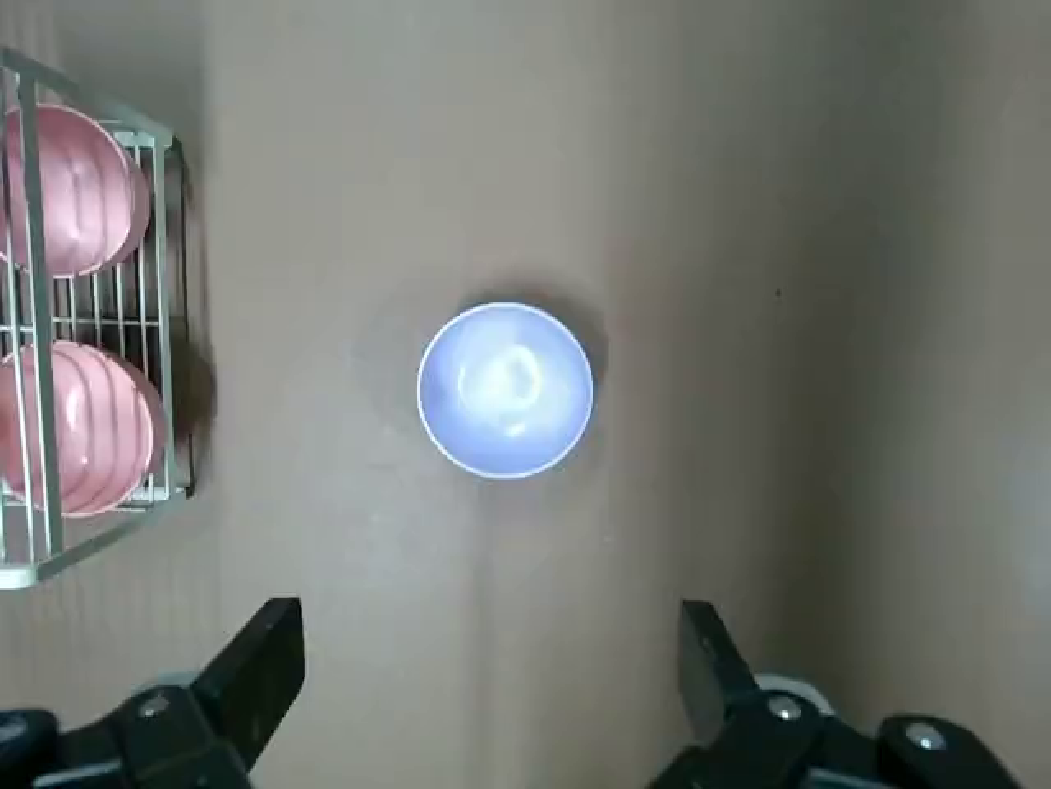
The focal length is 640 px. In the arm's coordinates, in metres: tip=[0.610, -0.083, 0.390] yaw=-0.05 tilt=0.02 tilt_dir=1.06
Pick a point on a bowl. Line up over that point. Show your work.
Bowl: pixel (504, 387)
Going straight down, the gripper lands at: (521, 416)
Error right in the image ~ -0.013 m
Error up in the image ~ 0.024 m
Image right, in the arm's axes = (cos(yaw), sin(yaw)) = (cos(-0.05), sin(-0.05)) = (0.999, -0.050)
Image up, in the arm's axes = (-sin(yaw), cos(yaw)) = (0.050, 0.999)
Move = error right * image right + error up * image up = -0.013 * (0.999, -0.050) + 0.024 * (0.050, 0.999) = (-0.012, 0.025) m
Goal = tip + move = (0.610, -0.083) + (-0.012, 0.025) = (0.598, -0.058) m
Distance to move = sqrt((-0.012)**2 + 0.025**2) = 0.028 m
Lined up already (within 0.02 m)? 0.028 >= 0.02, so no
